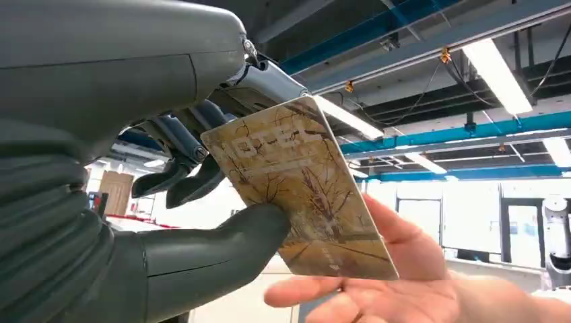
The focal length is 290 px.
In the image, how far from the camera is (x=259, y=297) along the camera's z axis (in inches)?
19.81

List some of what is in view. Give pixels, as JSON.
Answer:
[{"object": "brown patterned card", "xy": [303, 188]}]
